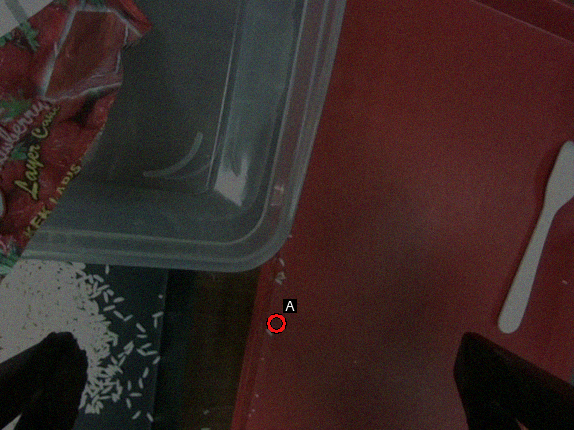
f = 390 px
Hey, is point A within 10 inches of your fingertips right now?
Yes.

